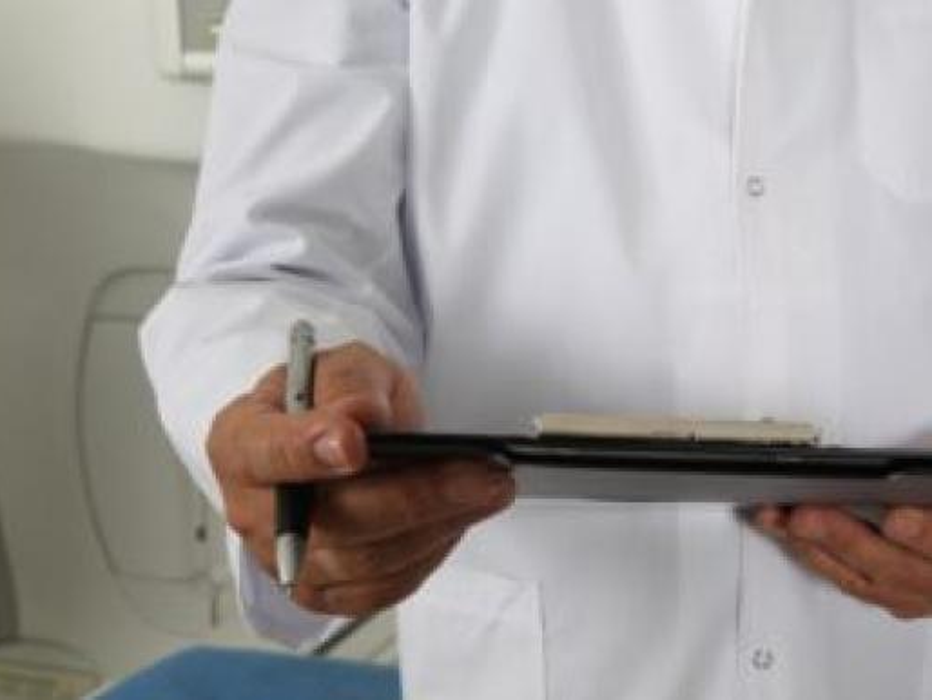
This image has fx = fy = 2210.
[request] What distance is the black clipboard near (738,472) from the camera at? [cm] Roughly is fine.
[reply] ~102 centimetres
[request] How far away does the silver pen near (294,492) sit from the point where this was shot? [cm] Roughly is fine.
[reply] ~102 centimetres
